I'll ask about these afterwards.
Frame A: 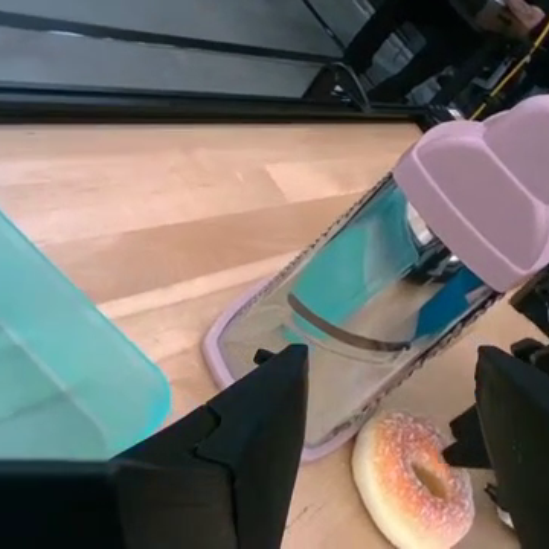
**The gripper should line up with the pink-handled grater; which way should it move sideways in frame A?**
right

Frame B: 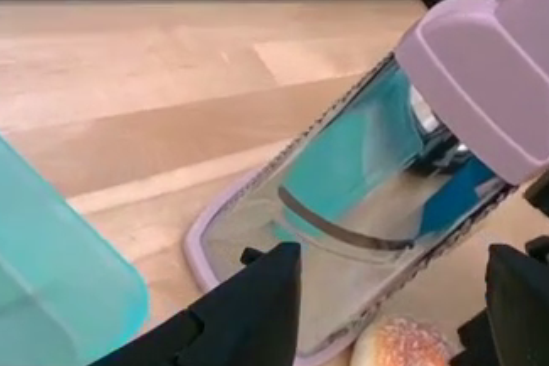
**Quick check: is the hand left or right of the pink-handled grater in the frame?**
left

